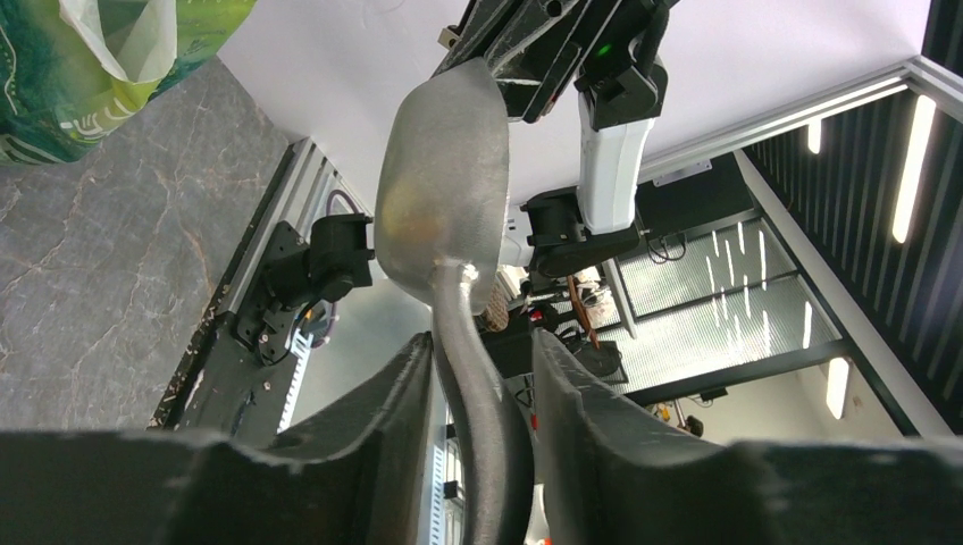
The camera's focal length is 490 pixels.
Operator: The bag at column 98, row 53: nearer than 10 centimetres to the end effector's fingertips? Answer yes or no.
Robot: No
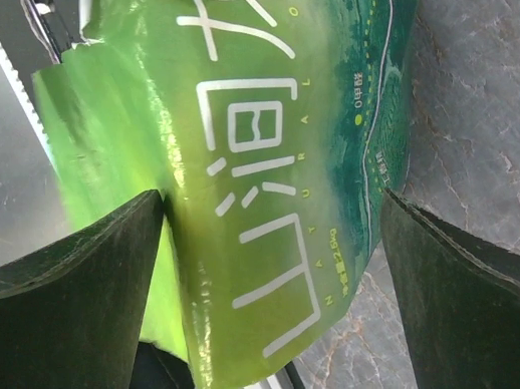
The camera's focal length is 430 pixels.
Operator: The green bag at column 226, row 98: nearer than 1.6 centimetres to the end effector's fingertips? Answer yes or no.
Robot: No
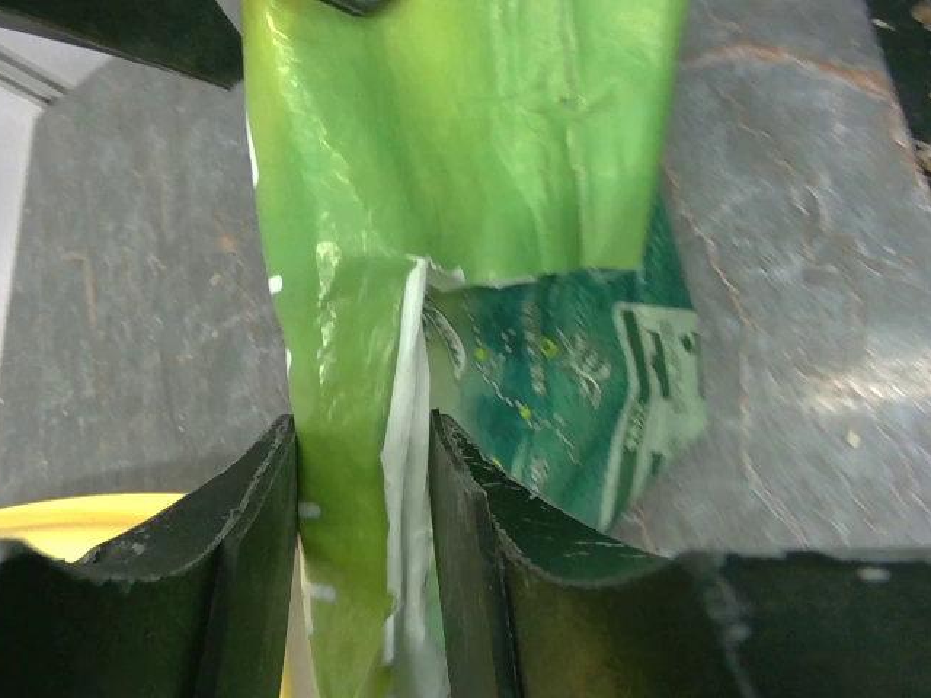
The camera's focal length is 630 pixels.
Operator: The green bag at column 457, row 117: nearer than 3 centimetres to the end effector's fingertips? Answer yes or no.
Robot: No
